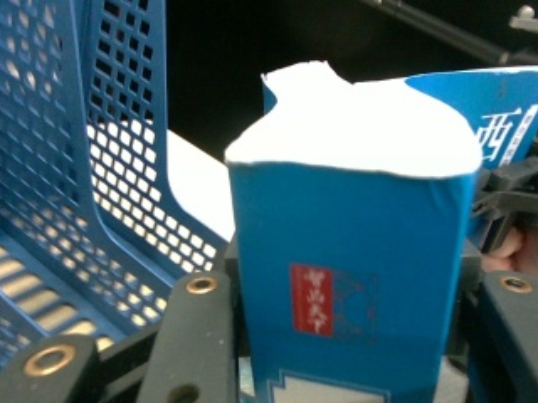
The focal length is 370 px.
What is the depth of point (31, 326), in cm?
21.9
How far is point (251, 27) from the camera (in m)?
1.121
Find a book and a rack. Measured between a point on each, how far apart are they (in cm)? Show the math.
Book: at (350, 277), depth ≈ 6.6 cm
Rack: at (47, 168), depth ≈ 30.1 cm
Gap across the image ≈ 22.4 cm
Depth gap = 30.1 - 6.6 = 23.5 cm
Straight-line distance = √(gap across the image² + depth gap²) = √(22.4² + 23.5²) = 32.5 cm
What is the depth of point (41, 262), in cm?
34.0
